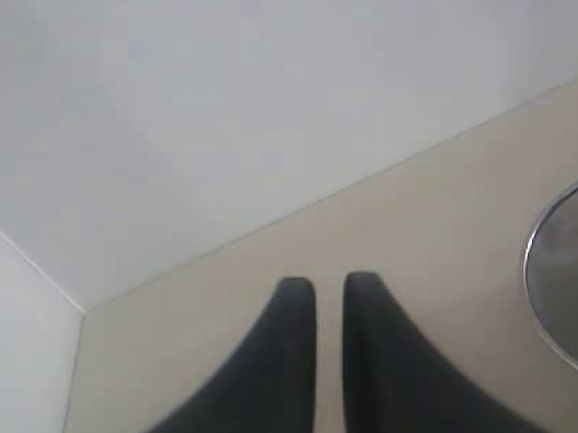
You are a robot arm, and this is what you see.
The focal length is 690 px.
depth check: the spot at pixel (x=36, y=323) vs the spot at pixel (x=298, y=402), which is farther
the spot at pixel (x=36, y=323)
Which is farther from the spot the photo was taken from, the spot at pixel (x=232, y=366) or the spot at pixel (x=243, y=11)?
the spot at pixel (x=243, y=11)
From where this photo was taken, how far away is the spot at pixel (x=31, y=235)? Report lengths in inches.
~31.0 in
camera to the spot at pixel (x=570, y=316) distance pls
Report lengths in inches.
~19.9 in
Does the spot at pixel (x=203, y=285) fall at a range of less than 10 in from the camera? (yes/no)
no
